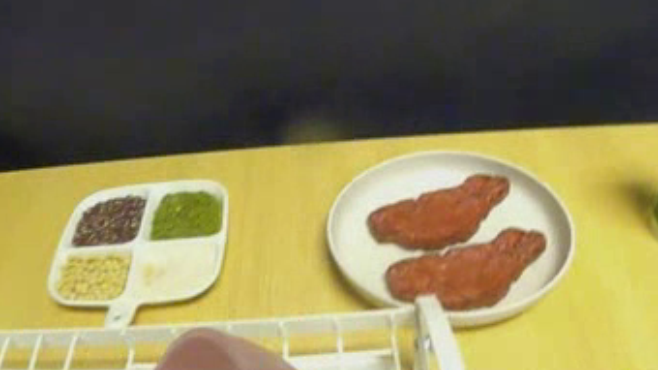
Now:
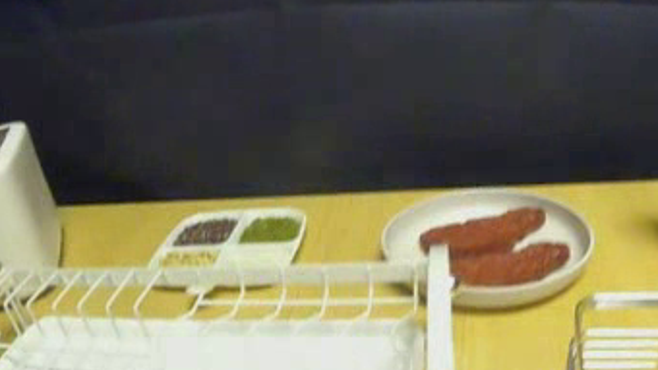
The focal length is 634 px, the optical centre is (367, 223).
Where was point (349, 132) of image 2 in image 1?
[262, 75]
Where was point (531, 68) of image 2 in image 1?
out of view
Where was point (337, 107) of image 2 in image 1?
[248, 47]
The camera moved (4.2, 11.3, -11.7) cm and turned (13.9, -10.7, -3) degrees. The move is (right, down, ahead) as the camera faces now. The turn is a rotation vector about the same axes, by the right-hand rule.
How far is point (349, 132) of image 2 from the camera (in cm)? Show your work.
In image 1: (262, 75)
Lens distortion: too large to triangulate
Depth ~ 79.2 cm
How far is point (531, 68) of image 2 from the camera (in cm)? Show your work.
In image 1: out of view, so can't triangulate
Depth ~ 75.4 cm
